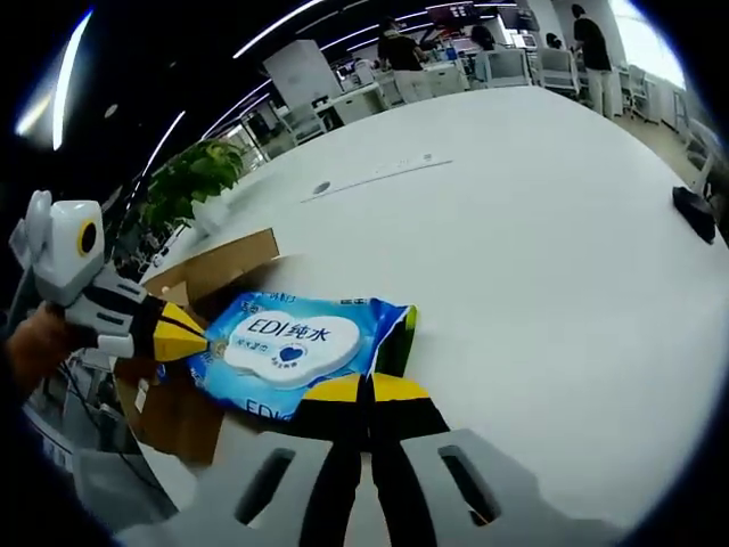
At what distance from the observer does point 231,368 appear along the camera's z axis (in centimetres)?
14.2

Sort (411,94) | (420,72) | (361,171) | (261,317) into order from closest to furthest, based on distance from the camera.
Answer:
(261,317) < (361,171) < (420,72) < (411,94)

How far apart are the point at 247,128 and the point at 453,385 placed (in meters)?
6.595

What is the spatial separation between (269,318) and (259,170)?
3.425ft

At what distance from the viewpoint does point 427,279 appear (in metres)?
0.207

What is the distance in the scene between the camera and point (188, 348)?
14.1cm

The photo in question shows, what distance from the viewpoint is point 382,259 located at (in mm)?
248

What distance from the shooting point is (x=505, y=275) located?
0.176 m

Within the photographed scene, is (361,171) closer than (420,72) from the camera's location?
Yes

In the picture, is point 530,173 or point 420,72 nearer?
point 530,173

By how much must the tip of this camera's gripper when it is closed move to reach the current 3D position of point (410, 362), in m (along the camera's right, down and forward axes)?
(0.021, 0.013, 0.036)

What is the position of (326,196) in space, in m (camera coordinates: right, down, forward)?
(-0.070, -0.130, 0.414)

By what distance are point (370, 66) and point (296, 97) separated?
1792 mm

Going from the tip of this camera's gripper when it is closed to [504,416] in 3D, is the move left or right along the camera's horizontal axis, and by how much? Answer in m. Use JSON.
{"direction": "right", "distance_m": 0.075}

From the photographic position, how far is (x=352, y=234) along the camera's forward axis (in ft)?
0.986

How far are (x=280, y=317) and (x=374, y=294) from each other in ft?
0.286

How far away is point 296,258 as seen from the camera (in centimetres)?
32.1

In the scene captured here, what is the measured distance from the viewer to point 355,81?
13.340ft

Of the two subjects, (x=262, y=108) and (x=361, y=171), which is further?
(x=262, y=108)

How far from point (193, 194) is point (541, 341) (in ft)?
2.476

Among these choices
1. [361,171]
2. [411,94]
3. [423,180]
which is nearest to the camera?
[423,180]

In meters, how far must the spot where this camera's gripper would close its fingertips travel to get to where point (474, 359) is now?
0.066

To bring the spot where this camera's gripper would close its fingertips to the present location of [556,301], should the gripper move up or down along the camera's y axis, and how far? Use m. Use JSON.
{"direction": "up", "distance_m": 0.031}

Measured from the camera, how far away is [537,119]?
33.2 cm

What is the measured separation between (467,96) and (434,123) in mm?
298

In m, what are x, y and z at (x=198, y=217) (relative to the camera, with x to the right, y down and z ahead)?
(-0.512, -0.160, 0.596)

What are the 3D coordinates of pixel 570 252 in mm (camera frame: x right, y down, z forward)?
(181, -15, 156)
